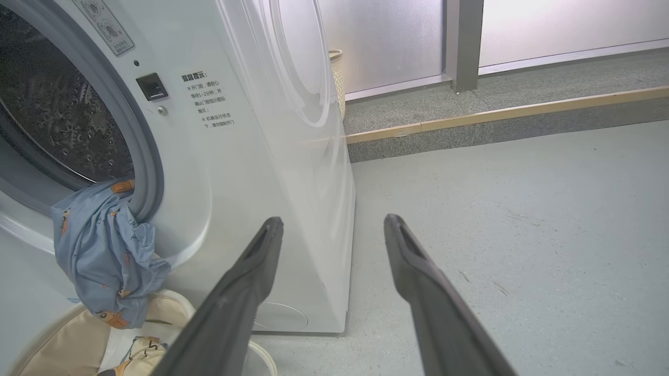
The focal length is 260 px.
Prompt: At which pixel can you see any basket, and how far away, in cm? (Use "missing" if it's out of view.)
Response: (58,339), 38.3 cm

